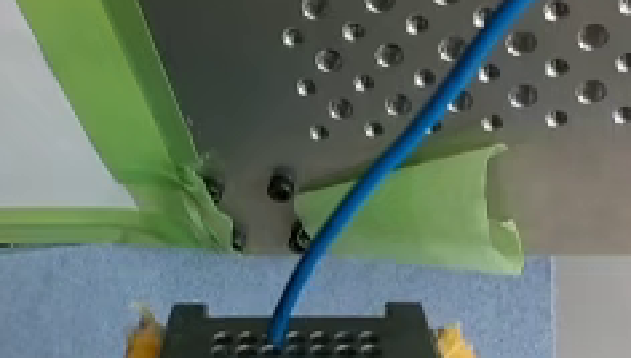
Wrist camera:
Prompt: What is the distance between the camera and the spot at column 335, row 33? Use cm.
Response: ~26.4 cm

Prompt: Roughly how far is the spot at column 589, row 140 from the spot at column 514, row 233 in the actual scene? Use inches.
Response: ~2.0 in

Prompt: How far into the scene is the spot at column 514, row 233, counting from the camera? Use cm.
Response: ~31.1 cm

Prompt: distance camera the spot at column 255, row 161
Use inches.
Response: ~12.3 in

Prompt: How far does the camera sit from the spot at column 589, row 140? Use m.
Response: ~0.277 m

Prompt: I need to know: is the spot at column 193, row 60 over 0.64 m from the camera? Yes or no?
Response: no

